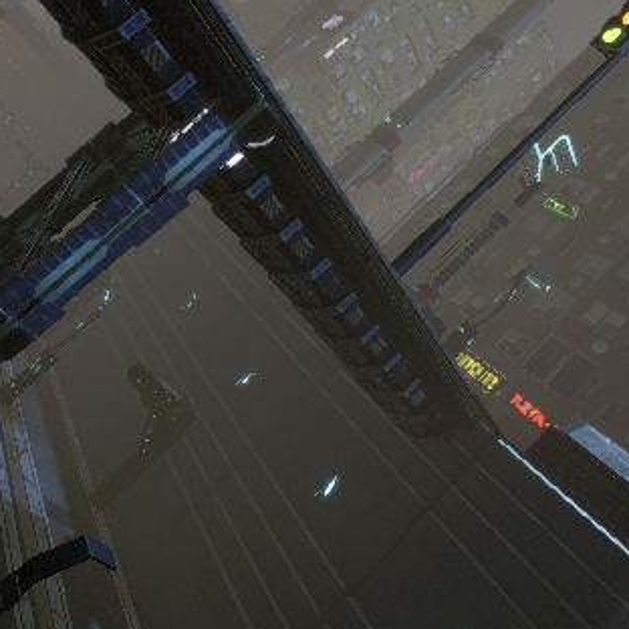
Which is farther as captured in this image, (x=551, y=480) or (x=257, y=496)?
(x=257, y=496)

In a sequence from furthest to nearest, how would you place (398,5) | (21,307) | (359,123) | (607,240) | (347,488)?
(359,123), (398,5), (607,240), (347,488), (21,307)

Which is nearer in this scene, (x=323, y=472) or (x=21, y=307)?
(x=21, y=307)

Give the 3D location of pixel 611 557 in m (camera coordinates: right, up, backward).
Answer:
(6.99, -5.52, -17.09)

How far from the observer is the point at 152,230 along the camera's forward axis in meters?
11.8

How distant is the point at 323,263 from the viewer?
46.8ft

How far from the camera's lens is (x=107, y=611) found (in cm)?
2109

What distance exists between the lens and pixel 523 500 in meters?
18.8

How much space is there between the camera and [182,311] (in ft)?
99.9

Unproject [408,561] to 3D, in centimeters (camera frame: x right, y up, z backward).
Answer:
(250, -653, -1952)

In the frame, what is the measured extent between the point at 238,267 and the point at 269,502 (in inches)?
448

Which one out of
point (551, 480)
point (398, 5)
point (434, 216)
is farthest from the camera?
point (398, 5)

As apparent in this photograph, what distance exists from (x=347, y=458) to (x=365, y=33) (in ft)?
179

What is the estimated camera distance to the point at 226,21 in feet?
31.9

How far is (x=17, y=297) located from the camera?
36.3 feet

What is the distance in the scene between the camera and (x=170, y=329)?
2977 cm

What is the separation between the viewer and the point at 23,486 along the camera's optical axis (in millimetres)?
21661

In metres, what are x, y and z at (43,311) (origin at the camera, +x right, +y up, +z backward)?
(-4.86, 0.11, -11.49)

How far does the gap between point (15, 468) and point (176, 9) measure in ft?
57.3

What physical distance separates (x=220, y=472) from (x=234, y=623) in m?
4.79

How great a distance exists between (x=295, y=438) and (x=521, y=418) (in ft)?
44.5

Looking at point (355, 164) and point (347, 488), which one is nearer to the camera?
point (347, 488)

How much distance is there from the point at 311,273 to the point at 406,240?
2655cm
